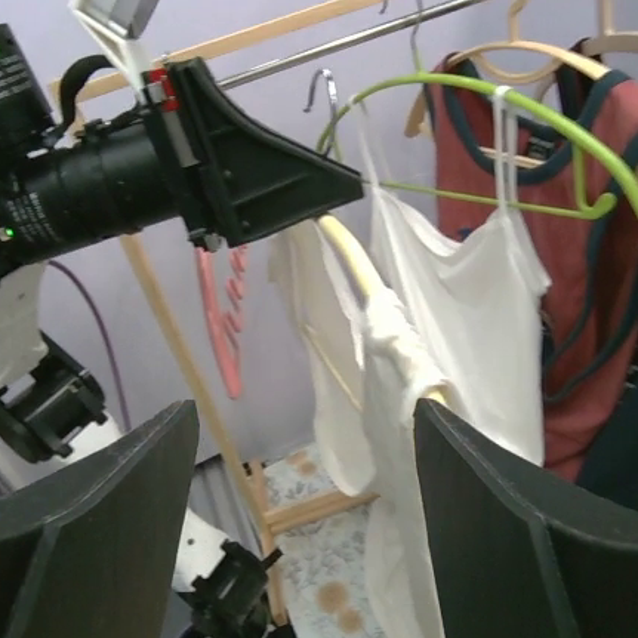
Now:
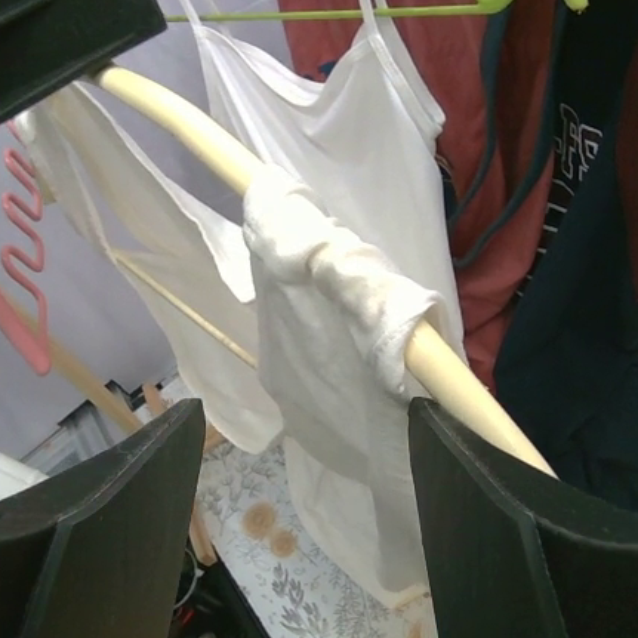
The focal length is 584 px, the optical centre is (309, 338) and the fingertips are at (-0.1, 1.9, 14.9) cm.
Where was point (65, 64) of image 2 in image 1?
[303, 210]
